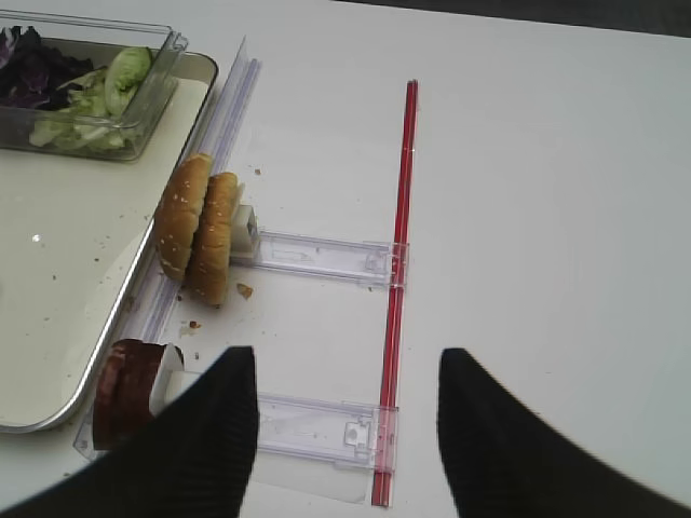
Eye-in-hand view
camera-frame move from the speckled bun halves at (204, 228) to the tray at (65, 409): 78 mm left, 107 mm down and 12 mm back
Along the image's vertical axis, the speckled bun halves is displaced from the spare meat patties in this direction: up.
